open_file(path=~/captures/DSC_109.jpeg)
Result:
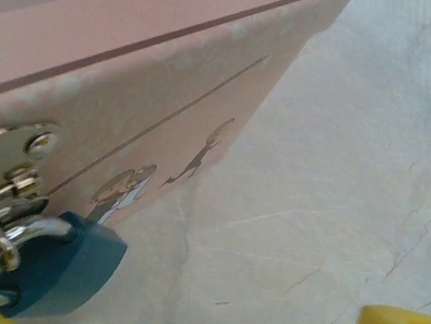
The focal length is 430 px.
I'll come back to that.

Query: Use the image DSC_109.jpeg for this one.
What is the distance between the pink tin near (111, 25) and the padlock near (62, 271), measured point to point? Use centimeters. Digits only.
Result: 5.0
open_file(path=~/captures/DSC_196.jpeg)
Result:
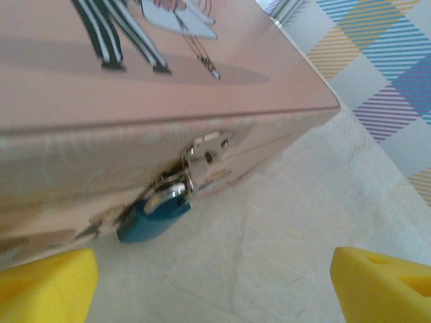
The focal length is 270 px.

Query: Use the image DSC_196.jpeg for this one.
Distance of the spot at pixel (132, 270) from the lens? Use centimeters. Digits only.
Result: 12.2
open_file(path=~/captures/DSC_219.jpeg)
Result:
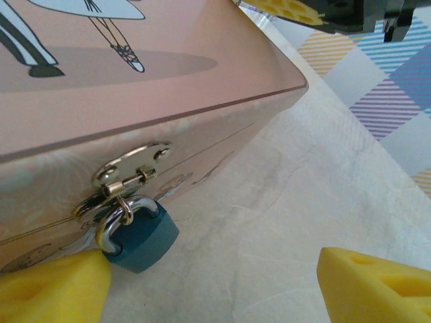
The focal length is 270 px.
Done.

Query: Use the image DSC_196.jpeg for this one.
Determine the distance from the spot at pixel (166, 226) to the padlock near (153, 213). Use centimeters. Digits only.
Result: 1.8
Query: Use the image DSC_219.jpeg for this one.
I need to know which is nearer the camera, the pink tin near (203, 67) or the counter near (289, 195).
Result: pink tin
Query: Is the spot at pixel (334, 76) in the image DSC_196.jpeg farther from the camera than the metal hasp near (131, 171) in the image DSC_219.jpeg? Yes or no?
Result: Yes.
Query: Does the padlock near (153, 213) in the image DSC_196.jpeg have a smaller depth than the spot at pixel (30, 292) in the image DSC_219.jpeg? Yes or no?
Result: No.
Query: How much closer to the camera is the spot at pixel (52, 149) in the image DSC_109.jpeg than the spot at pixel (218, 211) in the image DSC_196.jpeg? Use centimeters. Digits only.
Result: 10.5
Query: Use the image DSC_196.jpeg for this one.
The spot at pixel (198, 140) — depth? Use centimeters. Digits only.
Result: 7.9
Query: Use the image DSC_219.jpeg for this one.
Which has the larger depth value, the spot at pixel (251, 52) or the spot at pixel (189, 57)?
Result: spot at pixel (251, 52)
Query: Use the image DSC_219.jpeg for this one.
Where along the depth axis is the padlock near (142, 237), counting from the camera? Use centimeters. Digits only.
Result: 8.7
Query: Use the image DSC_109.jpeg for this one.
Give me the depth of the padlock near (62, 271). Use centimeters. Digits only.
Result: 8.5
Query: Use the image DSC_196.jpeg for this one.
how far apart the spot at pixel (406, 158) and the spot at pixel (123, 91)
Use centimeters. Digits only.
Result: 62.6
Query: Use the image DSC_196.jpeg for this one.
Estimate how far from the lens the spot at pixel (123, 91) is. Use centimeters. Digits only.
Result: 6.0
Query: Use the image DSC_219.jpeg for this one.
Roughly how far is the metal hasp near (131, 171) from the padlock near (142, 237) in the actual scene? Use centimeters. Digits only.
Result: 2.9
